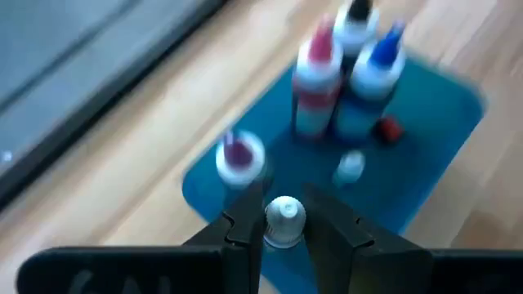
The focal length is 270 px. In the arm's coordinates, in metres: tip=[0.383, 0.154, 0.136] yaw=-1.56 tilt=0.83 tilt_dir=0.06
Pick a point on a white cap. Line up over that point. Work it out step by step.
White cap: at (286, 216)
Spot straight below the gripper: (284, 240)
Offset right in the image ≈ -0.001 m
Offset up in the image ≈ -0.013 m (measured in the arm's xy plane; from this camera angle, the point appears above the landing spot)
Image right, in the arm's axes = (cos(yaw), sin(yaw)) = (cos(-1.56), sin(-1.56)) = (0.011, -1.000)
Image up, in the arm's axes = (-sin(yaw), cos(yaw)) = (1.000, 0.011)
Move = offset right · image right + offset up · image up = -0.001 · (0.011, -1.000) + (-0.013) · (1.000, 0.011) = (-0.013, 0.001) m
Target = tip + move = (0.383, 0.154) + (-0.013, 0.001) = (0.370, 0.155) m
Distance to move = √((-0.013)² + 0.001²) = 0.013 m
Lined up already (within 0.02 m)? 0.013 < 0.02, so yes
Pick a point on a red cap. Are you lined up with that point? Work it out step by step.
Red cap: at (320, 53)
Spot straight below the gripper: (284, 240)
Offset right in the image ≈ 0.024 m
Offset up in the image ≈ 0.093 m
Image right, in the arm's axes = (cos(yaw), sin(yaw)) = (cos(-1.56), sin(-1.56)) = (0.011, -1.000)
Image up, in the arm's axes = (-sin(yaw), cos(yaw)) = (1.000, 0.011)
Move = offset right · image right + offset up · image up = 0.024 · (0.011, -1.000) + 0.093 · (1.000, 0.011) = (0.093, -0.023) m
Target = tip + move = (0.383, 0.154) + (0.093, -0.023) = (0.476, 0.131) m
Distance to move = √(0.093² + (-0.023)²) = 0.096 m
Lined up (within 0.02 m)? 0.096 ≥ 0.02, so no
